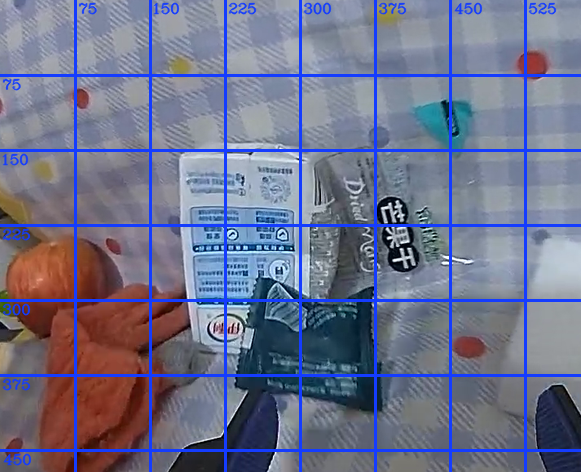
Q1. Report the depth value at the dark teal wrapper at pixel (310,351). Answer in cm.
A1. ~22 cm.

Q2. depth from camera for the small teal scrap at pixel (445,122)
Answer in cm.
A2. ~24 cm.

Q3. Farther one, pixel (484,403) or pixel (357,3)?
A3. Pixel (357,3).

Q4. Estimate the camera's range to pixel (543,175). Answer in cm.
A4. ~24 cm.

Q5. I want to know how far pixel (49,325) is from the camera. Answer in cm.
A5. ~33 cm.

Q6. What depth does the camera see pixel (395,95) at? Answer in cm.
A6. ~24 cm.

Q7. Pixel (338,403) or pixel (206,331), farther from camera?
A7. Pixel (206,331).

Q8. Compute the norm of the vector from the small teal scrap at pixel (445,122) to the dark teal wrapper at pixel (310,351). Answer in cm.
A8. ~13 cm.

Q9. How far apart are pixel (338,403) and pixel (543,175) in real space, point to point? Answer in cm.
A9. ~16 cm.

